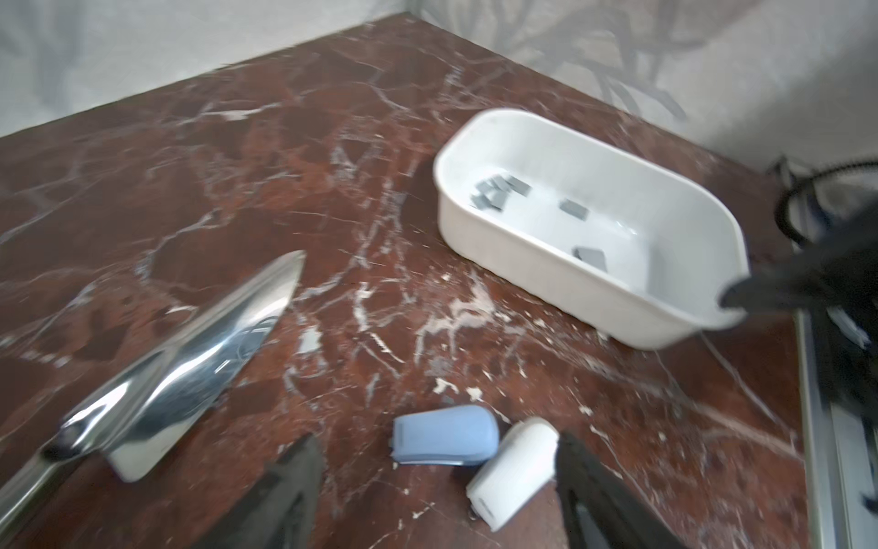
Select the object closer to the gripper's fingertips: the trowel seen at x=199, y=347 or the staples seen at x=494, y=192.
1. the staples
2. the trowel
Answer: 2
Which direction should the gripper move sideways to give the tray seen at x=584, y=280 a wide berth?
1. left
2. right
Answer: 1
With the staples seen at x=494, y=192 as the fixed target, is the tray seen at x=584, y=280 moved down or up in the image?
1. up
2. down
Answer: 1
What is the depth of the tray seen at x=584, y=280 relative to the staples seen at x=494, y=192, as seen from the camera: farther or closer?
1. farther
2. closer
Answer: 2
